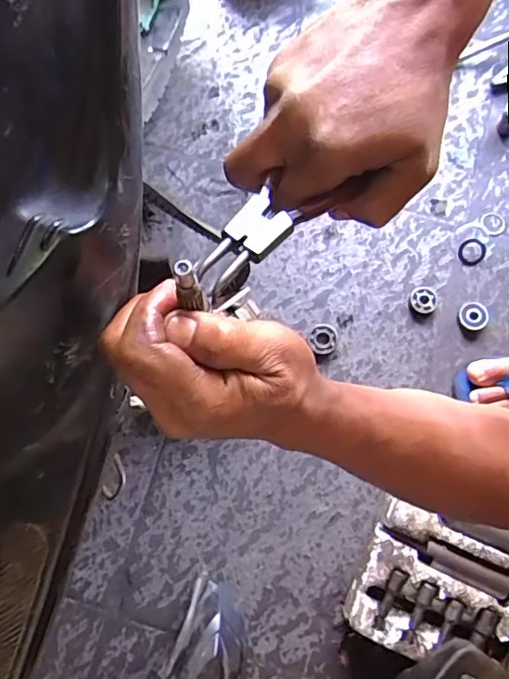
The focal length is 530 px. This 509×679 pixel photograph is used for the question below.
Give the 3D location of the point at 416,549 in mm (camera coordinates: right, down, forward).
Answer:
(180, 234, 585)

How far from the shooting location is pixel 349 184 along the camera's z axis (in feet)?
0.892

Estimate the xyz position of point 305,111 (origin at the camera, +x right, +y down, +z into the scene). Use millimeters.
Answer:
(24, -108, 253)

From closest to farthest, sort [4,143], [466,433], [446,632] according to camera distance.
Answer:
[4,143] → [466,433] → [446,632]

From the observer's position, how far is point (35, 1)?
200 mm

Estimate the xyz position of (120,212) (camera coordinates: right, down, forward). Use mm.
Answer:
(-66, -63, 265)

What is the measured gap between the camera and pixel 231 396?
24.8 centimetres

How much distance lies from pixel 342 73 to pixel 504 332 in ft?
1.725

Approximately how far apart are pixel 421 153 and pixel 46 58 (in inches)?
6.83

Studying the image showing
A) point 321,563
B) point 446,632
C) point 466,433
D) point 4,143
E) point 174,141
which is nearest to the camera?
point 4,143

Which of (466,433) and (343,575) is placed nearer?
(466,433)

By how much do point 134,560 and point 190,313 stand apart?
486 mm

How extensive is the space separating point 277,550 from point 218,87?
64.3 centimetres

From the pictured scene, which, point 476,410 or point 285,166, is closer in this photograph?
point 285,166

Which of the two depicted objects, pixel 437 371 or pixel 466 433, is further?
pixel 437 371

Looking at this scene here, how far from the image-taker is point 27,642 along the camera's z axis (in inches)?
14.18

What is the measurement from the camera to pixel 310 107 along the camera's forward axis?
0.253 m

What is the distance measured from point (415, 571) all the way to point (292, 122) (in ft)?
1.655

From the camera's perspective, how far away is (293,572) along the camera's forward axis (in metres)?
0.625

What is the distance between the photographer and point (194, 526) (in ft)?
2.102

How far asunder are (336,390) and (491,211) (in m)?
0.536

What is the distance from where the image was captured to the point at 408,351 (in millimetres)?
683

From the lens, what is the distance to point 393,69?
252 mm
